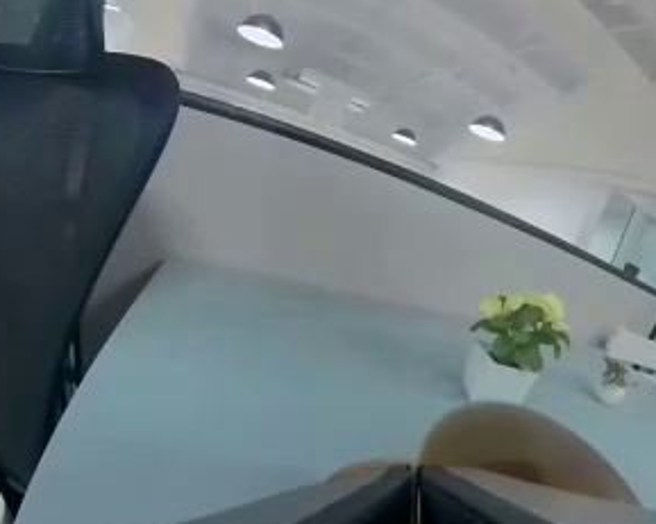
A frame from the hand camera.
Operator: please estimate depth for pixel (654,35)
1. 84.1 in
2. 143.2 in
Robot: 1
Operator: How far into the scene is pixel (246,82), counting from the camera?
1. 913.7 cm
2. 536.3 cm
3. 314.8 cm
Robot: 2
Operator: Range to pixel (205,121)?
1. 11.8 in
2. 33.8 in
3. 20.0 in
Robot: 3
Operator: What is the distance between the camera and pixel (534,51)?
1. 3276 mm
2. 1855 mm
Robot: 1
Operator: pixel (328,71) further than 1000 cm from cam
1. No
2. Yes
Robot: 1
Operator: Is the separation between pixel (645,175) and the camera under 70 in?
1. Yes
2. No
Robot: 2
